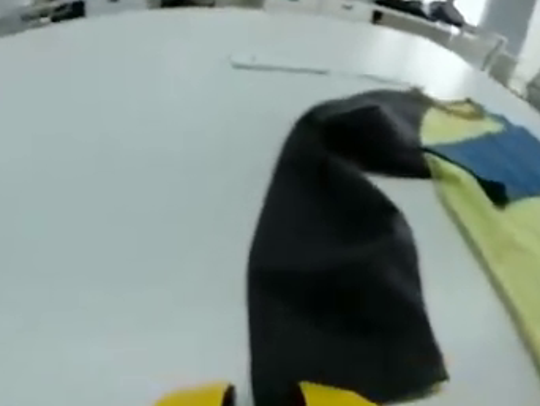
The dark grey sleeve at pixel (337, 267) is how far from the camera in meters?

That's 0.161 m.

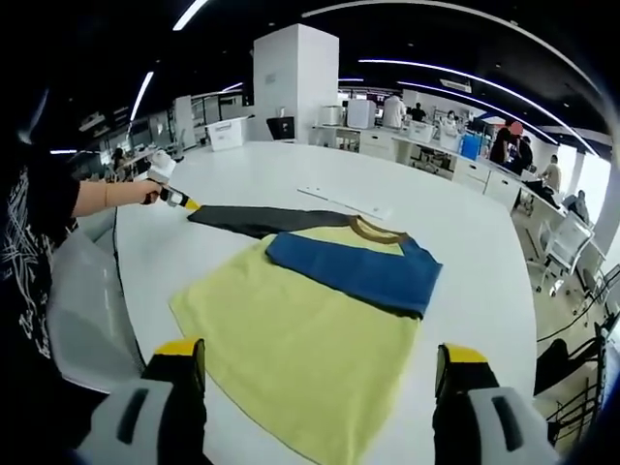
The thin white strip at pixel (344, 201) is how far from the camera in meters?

That's 0.564 m.

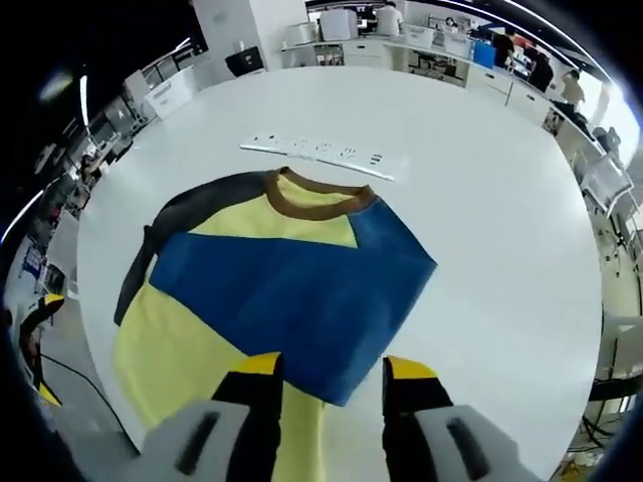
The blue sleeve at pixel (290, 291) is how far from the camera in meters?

That's 0.195 m.

